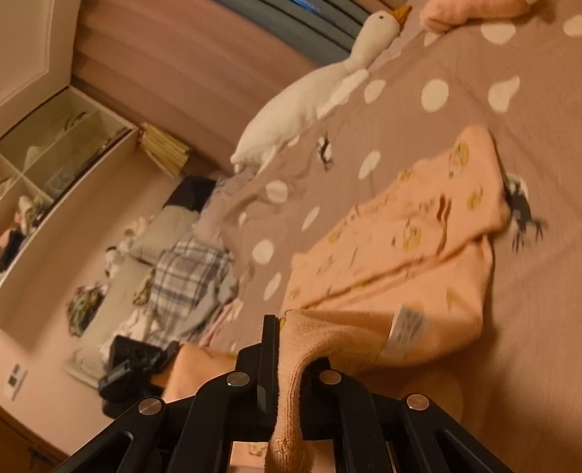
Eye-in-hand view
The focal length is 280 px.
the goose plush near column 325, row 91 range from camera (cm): 73.6
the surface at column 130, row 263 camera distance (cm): 130.3
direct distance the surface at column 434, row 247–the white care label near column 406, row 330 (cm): 14.6
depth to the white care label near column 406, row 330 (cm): 12.0
